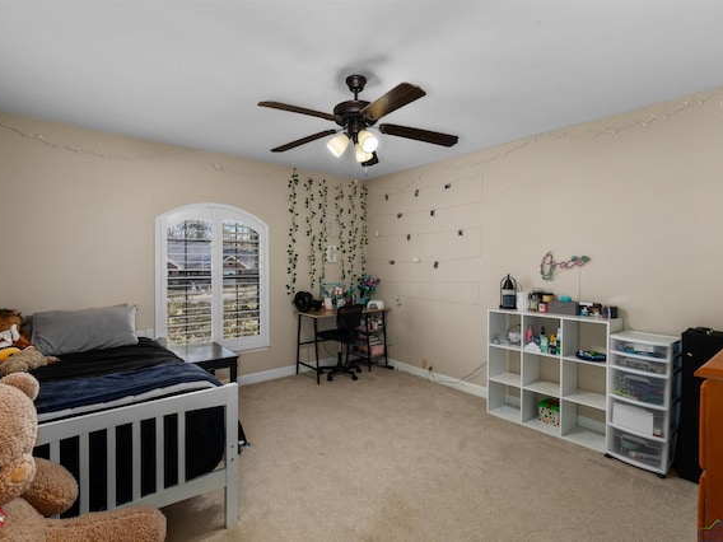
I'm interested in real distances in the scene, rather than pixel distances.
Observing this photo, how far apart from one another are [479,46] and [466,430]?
107 inches

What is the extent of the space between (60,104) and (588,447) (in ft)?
15.2

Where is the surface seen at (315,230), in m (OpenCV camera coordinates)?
(-0.59, -0.50, 4.68)

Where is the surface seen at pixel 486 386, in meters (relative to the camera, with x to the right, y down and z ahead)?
(1.20, 1.11, 3.66)

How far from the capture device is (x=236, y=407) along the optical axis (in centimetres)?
194

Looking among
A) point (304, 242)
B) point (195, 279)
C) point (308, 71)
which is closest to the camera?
point (308, 71)

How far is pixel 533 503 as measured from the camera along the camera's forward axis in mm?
2172

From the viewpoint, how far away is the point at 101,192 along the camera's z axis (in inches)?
128

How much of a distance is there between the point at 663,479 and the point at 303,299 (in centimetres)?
339

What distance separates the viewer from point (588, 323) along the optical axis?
10.3ft

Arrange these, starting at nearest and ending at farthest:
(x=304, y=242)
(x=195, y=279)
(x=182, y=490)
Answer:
(x=182, y=490)
(x=195, y=279)
(x=304, y=242)

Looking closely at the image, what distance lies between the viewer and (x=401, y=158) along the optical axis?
414 centimetres

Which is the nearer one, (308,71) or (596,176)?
(308,71)

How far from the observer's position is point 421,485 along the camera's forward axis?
231 centimetres

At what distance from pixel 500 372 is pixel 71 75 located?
4.03 metres

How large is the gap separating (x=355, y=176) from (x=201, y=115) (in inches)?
94.6

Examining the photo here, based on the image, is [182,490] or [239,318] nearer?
[182,490]

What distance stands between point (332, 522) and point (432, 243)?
3.05 m

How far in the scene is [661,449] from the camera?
8.24 ft

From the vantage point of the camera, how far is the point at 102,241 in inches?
129

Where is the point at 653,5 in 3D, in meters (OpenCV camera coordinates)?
(1.29, -1.18, 1.72)

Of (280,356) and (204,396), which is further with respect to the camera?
(280,356)

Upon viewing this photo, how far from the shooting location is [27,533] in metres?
1.12
